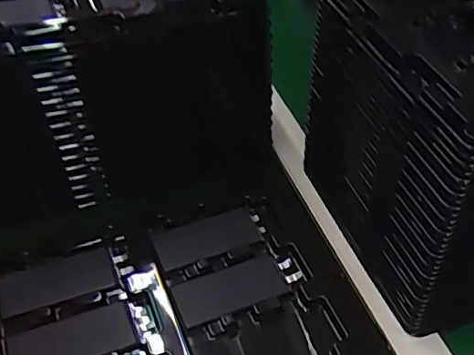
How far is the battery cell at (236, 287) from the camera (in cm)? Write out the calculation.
Endpoints: (176, 308), (279, 270)
Real size ≈ 8.5 cm
Apparent size = √((279 - 176)² + (308 - 270)²) = 110 px
Focal length ≈ 580 px
Depth = focal length · real size / apparent size = 580 · 8.5 / 110 = 44.8 cm
